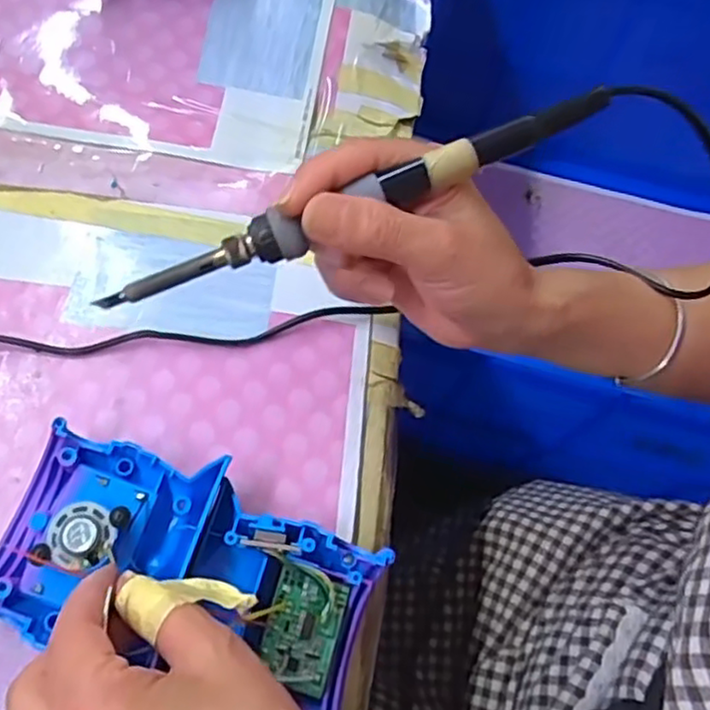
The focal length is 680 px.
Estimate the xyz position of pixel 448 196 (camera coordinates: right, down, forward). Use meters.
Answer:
(0.037, -0.065, 0.272)

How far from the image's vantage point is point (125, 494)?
1.002ft

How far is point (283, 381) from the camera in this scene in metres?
0.36

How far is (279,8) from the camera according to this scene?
0.42m

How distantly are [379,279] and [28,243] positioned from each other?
0.692 ft

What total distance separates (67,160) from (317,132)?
153 millimetres

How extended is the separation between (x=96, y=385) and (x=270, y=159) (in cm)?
16.7

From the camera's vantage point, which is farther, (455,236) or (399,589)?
(399,589)

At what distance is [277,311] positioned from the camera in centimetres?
36.6

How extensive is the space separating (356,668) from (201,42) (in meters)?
0.36

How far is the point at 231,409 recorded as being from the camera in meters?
0.35

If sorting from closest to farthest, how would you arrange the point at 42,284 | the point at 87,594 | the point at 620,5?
the point at 87,594 → the point at 42,284 → the point at 620,5

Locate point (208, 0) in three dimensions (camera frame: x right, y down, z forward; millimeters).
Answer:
(-95, -229, 411)

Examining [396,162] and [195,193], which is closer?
[396,162]

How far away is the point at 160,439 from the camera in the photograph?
0.34 m

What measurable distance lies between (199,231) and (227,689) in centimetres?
23.8

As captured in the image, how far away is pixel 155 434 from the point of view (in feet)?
1.12

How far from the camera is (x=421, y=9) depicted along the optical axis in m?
0.46

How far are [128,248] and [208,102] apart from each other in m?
0.11

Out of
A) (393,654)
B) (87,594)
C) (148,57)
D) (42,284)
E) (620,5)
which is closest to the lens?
(87,594)

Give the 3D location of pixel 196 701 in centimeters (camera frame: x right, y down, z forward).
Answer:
(-4.8, 10.2, 21.8)

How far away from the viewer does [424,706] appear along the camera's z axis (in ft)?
1.54

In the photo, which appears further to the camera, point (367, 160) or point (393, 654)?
point (393, 654)
